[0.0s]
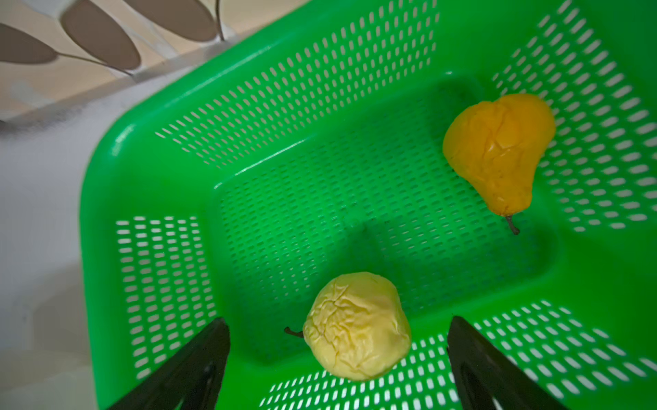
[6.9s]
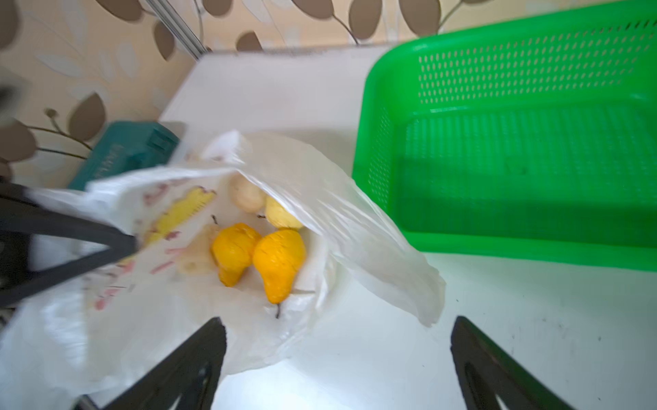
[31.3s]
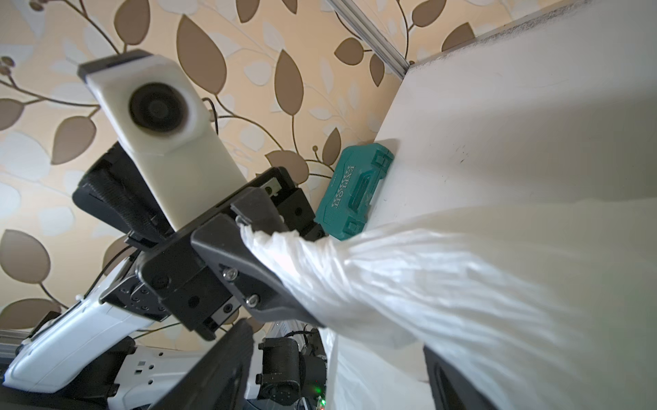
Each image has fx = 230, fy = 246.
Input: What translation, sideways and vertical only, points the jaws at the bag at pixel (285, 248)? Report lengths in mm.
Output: left: 18, up: 37
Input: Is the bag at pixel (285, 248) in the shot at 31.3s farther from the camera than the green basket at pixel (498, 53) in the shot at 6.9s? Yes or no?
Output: no
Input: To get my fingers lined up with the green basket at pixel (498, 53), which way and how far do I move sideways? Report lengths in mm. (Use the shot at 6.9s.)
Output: right: 209
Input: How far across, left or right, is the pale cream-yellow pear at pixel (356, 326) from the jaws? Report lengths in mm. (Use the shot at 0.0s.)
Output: right: 14
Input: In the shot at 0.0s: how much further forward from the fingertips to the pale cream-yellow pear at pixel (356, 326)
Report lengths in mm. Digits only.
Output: 38
